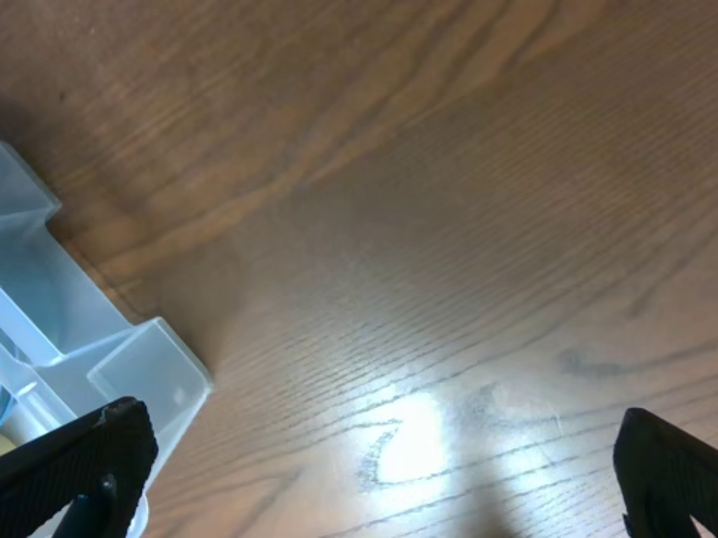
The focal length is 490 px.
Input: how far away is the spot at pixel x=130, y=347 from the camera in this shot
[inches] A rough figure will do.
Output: 12 inches
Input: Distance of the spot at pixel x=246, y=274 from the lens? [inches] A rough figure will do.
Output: 13 inches
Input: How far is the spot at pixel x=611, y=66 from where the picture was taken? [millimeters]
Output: 282 millimeters
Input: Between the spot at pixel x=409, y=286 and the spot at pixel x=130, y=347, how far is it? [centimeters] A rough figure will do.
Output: 18 centimeters
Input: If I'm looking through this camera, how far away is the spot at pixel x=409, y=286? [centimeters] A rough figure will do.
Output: 33 centimeters
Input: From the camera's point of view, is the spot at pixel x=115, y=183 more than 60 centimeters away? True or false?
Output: false
